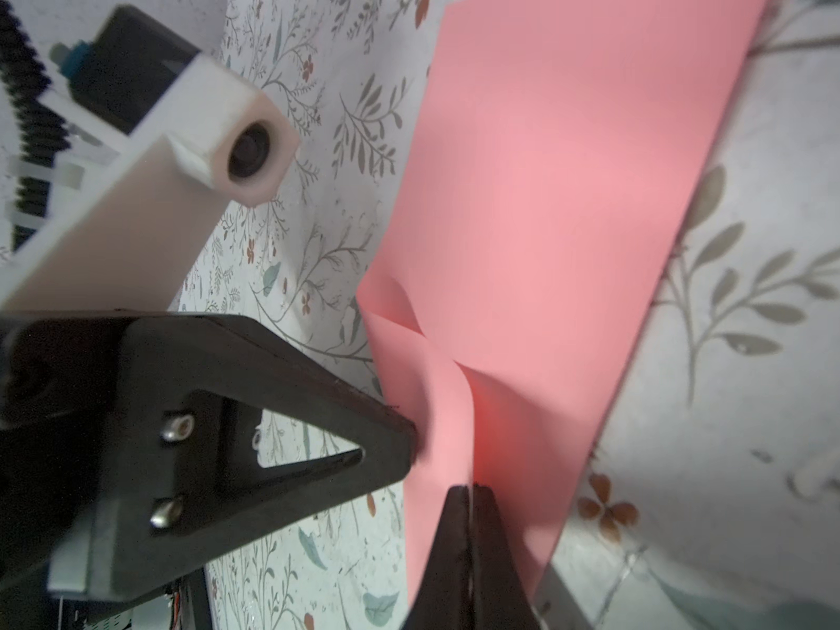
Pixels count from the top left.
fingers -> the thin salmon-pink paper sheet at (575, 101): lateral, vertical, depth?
right: 1.0 inches, up: 3.6 inches, forward: 1.3 inches
